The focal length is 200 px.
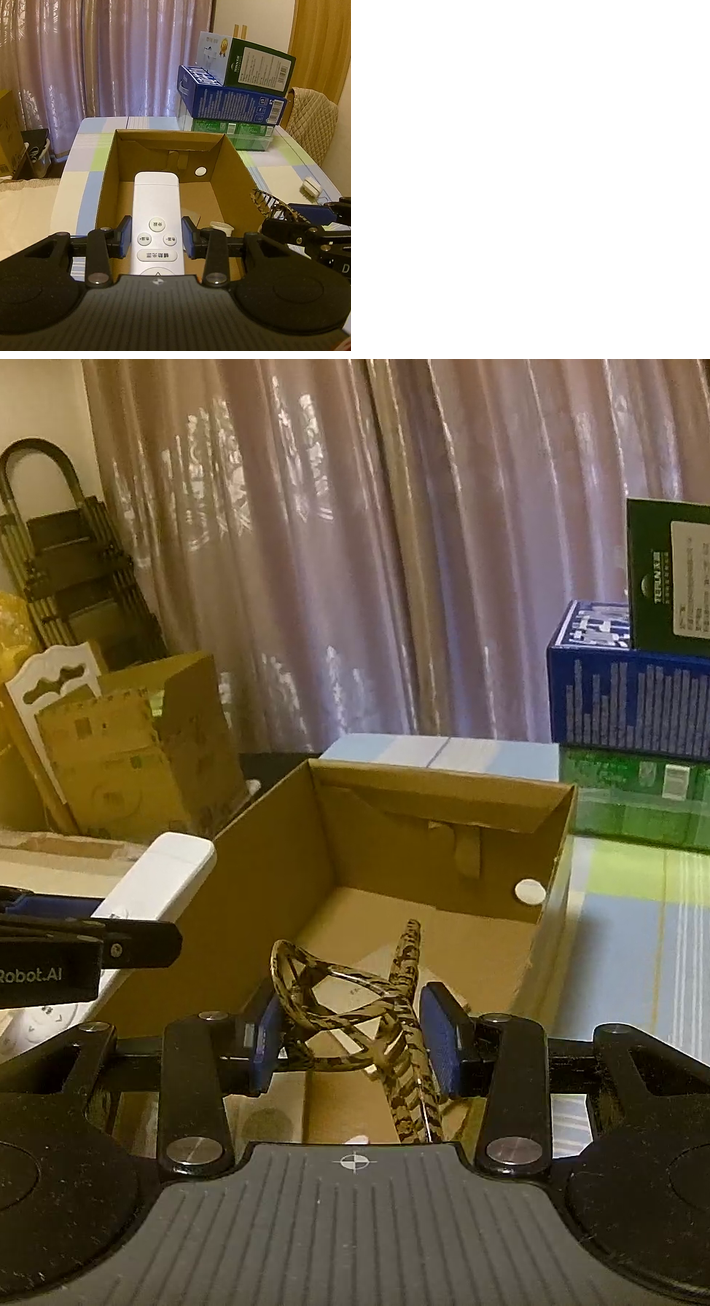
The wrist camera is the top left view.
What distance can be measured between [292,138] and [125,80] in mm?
1173

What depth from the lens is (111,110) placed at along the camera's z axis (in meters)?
1.43

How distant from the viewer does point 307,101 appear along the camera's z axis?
69.9cm

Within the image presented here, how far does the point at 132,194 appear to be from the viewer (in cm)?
40.4

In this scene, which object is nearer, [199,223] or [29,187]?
[199,223]

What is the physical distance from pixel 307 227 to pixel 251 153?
48.3cm

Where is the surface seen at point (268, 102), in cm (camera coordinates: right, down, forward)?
(25.7, -19.5, 48.5)

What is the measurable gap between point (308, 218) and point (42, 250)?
0.707 feet

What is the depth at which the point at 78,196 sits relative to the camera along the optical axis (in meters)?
0.38

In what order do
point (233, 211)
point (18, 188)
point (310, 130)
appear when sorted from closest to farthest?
point (233, 211), point (18, 188), point (310, 130)

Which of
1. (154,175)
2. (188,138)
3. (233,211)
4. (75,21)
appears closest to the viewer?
(154,175)

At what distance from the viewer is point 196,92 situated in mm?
444

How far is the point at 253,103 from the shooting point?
48.3cm

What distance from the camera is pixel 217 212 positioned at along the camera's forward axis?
1.306ft

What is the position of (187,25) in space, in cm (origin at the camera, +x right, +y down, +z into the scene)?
(11.0, -106.2, 114.3)

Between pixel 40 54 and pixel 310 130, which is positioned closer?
pixel 310 130

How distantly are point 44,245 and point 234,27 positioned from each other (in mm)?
1267

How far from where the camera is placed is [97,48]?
1066 millimetres

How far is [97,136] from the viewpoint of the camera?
551 millimetres

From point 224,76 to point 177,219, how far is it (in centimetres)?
41.0

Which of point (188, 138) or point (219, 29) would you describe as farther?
point (219, 29)

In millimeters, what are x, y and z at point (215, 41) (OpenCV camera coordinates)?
(116, -362, 454)

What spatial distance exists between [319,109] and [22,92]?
190.7 cm
